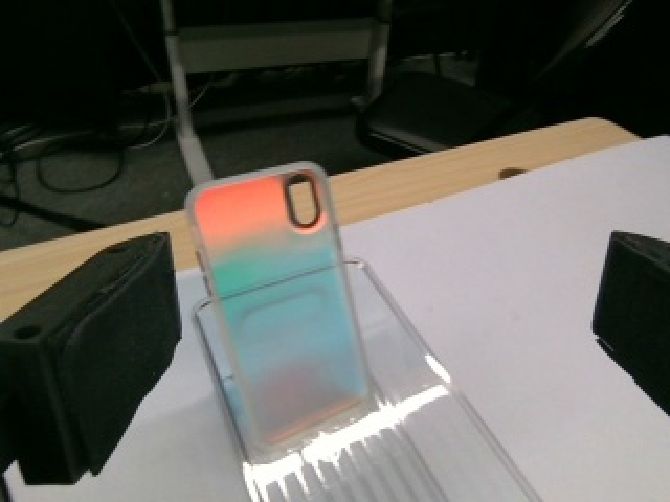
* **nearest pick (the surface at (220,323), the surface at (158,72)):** surface at (220,323)
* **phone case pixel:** (277,304)
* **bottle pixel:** can't see any bottle
